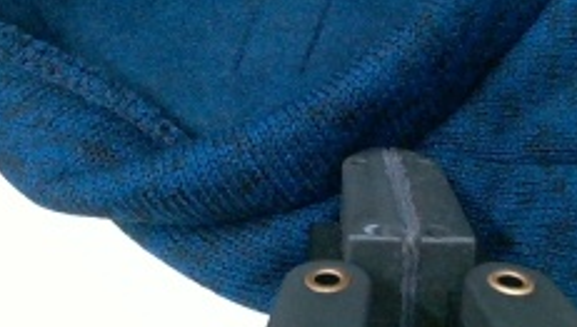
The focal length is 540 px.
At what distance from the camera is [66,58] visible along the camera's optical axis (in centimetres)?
12.2

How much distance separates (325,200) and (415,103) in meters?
0.02

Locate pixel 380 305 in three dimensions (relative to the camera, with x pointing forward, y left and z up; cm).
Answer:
(7.6, -1.3, -2.0)

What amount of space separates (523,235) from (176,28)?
0.296 feet

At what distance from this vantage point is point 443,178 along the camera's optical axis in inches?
3.43

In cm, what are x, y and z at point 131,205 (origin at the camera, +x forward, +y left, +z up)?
(9.5, 2.6, -0.7)

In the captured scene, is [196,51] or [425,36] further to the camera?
[196,51]

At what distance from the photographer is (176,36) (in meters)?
0.13

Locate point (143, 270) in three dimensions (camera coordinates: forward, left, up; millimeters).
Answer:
(119, 31, -23)

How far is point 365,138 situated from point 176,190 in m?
0.04

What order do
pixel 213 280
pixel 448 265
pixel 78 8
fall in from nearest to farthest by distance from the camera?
pixel 448 265 < pixel 213 280 < pixel 78 8

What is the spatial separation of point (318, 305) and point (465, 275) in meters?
0.02

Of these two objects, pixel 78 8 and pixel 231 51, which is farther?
pixel 78 8

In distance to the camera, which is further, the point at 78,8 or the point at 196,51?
the point at 78,8

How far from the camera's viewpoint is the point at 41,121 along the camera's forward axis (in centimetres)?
11.4

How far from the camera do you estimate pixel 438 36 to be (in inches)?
3.77

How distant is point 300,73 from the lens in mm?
113

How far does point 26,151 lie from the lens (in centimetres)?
11.1

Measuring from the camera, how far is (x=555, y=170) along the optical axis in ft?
0.31

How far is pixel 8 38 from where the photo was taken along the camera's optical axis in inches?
4.88

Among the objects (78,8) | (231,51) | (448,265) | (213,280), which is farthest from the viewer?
(78,8)

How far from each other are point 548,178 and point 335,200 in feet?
0.13

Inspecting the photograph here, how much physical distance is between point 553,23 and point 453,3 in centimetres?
2.3
